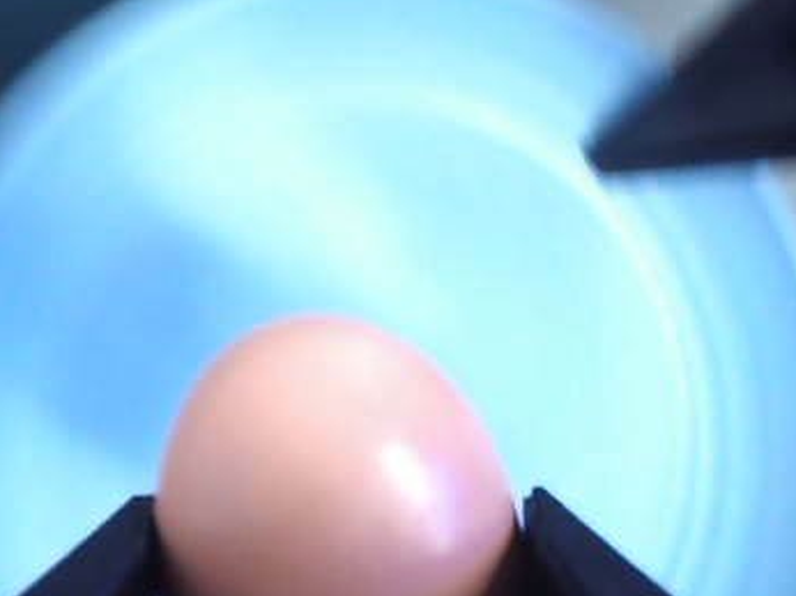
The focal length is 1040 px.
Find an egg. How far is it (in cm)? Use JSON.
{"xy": [334, 509], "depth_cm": 10.2}
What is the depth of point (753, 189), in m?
0.298
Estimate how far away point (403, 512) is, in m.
0.103
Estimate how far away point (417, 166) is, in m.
0.291
